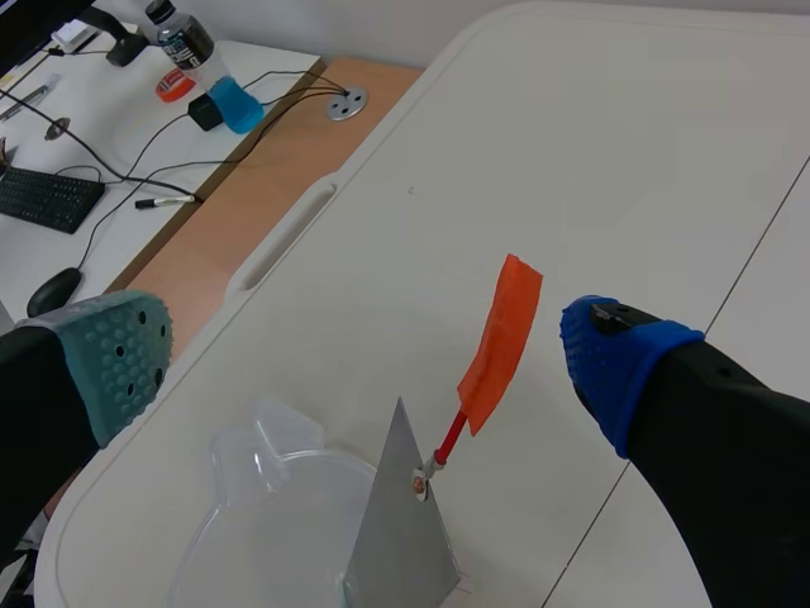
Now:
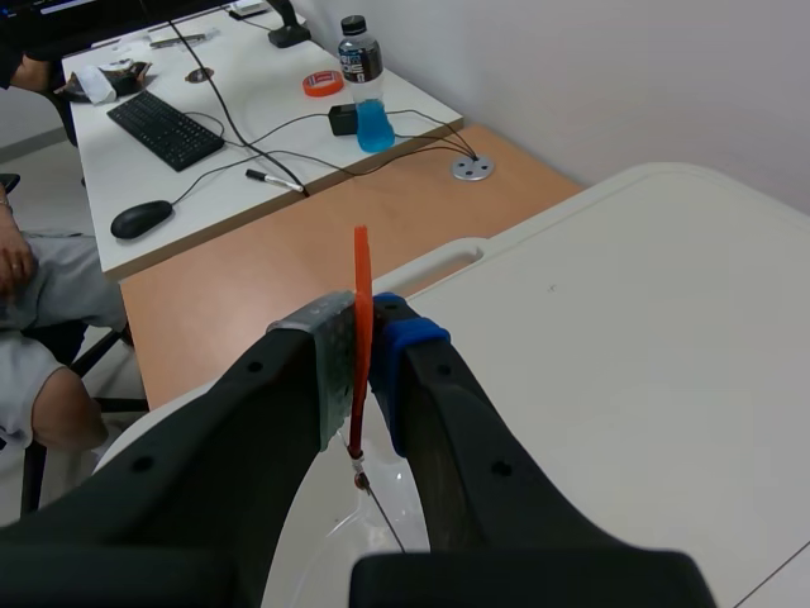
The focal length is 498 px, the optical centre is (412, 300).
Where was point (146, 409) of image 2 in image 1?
hidden
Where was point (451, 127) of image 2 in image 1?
[312, 72]
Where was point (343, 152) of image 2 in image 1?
[219, 144]
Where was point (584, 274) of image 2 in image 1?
[436, 163]
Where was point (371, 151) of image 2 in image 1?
[245, 131]
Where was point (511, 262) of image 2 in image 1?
[365, 183]
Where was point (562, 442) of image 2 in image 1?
[456, 339]
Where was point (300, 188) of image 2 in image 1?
[191, 197]
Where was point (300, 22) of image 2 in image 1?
[132, 30]
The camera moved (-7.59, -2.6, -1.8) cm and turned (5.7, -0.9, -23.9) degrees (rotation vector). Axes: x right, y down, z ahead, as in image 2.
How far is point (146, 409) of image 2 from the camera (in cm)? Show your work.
Match in image 1: hidden, so can't triangulate
Depth ≈ 146.6 cm
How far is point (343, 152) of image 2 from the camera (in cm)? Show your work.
Match in image 1: (219, 144)
Lens distortion: small
Corrected for the turn = (219, 144) rotated by (-5.7, 0.9, 23.9) degrees = (300, 136)
Parallax in x = 300 − 343 = -43 px
Pixels from centre = 300 − 412 = -112 px
Depth = (focal length × move right − pixels from centre × move ahead) ÷ parallax = (498 × (-7.59) − (-112) × (-1.8)) ÷ (-43) = (-3779.82 − 201.6) ÷ (-43) = -3981.42 ÷ (-43) = 92.6 cm
